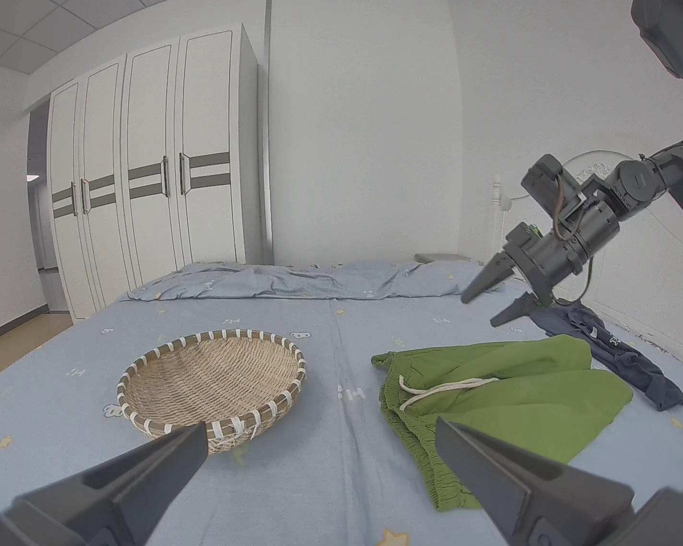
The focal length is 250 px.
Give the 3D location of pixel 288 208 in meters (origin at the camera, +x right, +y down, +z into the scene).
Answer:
(-0.394, -0.497, 1.858)

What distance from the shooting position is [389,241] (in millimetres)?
1991

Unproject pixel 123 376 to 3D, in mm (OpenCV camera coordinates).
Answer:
(-316, 144, 261)

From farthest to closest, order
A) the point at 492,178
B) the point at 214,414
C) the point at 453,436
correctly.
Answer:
1. the point at 492,178
2. the point at 214,414
3. the point at 453,436

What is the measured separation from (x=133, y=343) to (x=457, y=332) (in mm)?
858

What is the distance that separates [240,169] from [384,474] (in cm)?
146.7

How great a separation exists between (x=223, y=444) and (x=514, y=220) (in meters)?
1.63

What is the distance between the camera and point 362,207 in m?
1.92

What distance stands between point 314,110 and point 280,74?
40.6 centimetres

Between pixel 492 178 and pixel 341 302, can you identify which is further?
pixel 492 178

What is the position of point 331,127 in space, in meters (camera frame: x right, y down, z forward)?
(-0.060, -1.104, 1.768)

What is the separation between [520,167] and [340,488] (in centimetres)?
167.7

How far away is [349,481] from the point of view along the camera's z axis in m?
0.22

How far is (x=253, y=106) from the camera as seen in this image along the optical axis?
59.54 inches

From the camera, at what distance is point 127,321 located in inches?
24.90

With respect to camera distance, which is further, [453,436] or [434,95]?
[434,95]

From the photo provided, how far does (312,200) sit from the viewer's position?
6.125 ft

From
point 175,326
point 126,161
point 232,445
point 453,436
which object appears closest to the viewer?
point 453,436

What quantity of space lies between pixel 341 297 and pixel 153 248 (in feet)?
4.07

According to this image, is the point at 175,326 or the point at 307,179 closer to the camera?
the point at 175,326

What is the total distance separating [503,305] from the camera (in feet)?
2.73

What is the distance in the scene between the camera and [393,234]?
198.7cm

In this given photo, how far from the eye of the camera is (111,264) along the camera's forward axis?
4.148 feet
